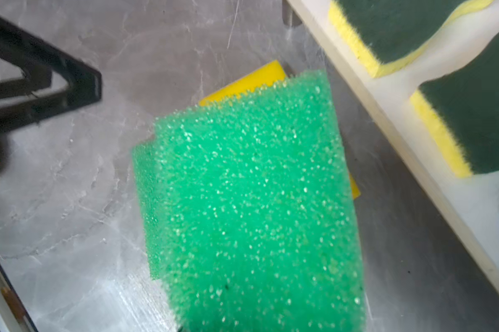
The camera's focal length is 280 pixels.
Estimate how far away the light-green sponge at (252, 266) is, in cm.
8.5
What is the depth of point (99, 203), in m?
0.27
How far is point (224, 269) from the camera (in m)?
0.09
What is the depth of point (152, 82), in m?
0.30
